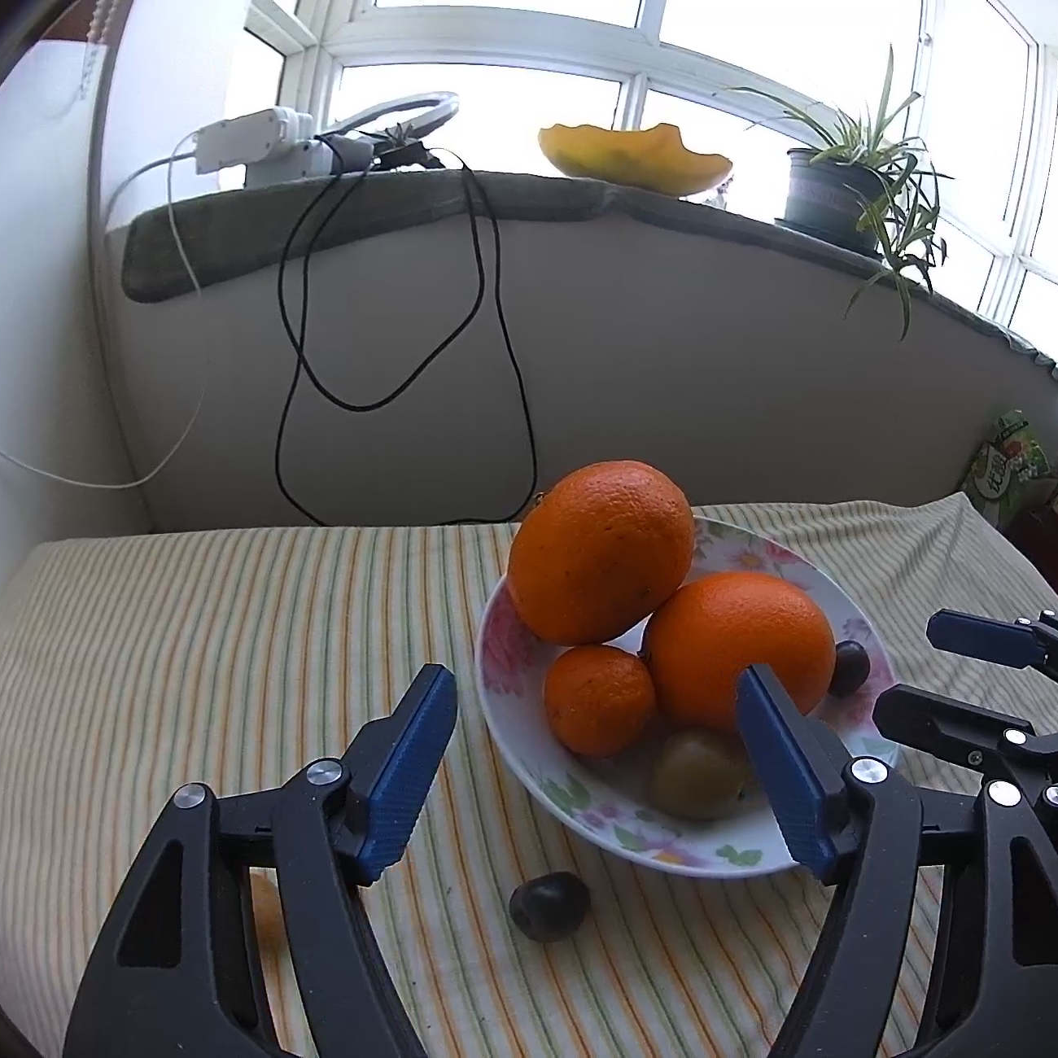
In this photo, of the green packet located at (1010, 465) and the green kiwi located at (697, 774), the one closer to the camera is the green kiwi.
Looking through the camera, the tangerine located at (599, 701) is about 15.0 centimetres away.
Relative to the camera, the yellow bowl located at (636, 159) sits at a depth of 32.4 centimetres.
